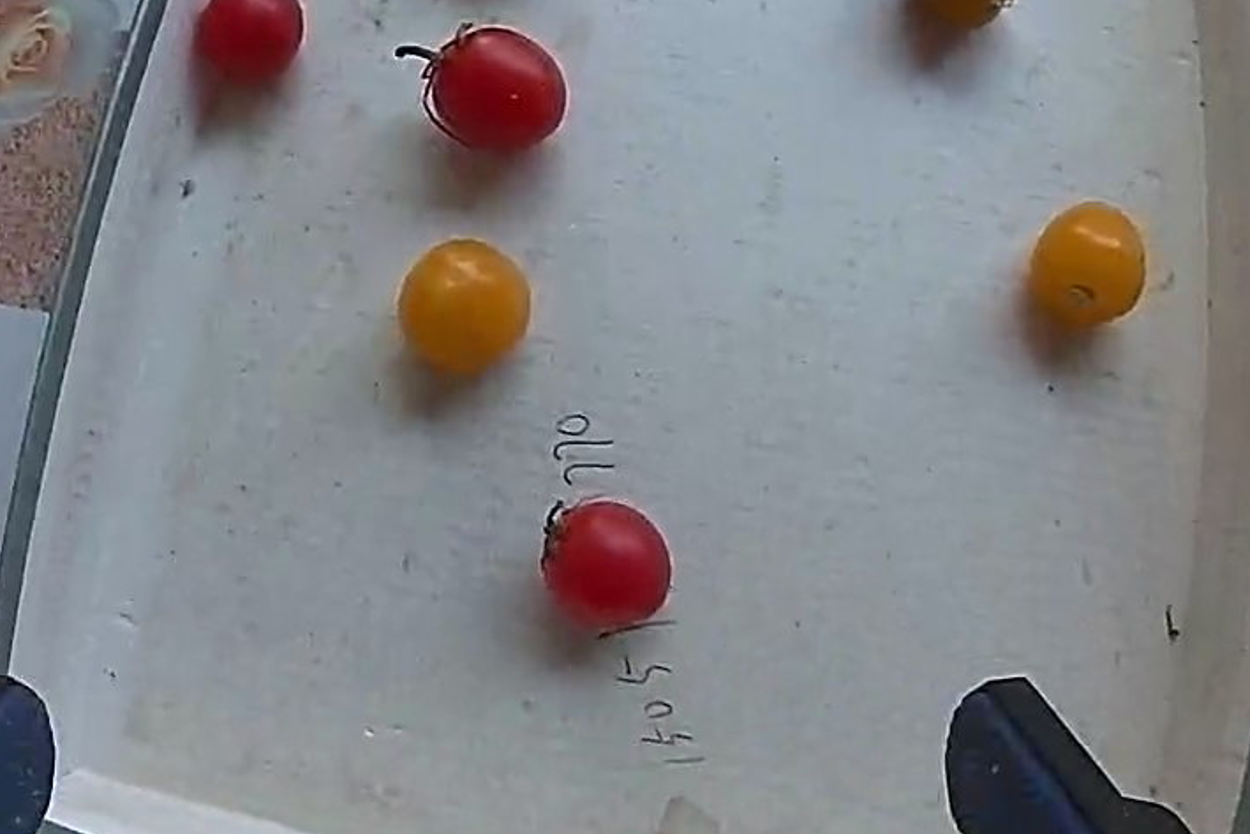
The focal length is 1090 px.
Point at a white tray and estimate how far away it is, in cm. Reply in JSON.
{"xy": [1238, 14], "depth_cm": 17.4}
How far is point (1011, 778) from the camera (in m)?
0.091
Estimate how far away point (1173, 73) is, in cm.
19.0
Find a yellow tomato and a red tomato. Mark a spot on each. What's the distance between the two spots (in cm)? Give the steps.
Yellow tomato: pixel (1088, 265), depth ≈ 16.9 cm
Red tomato: pixel (607, 565), depth ≈ 16.8 cm
Offset in the image plane ≈ 9.8 cm
Depth offset = 16.9 − 16.8 = 0.1 cm
Total distance = √(offset in the image plane² + depth offset²) = √(9.8² + 0.1²) = 9.8 cm
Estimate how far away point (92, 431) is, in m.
0.187
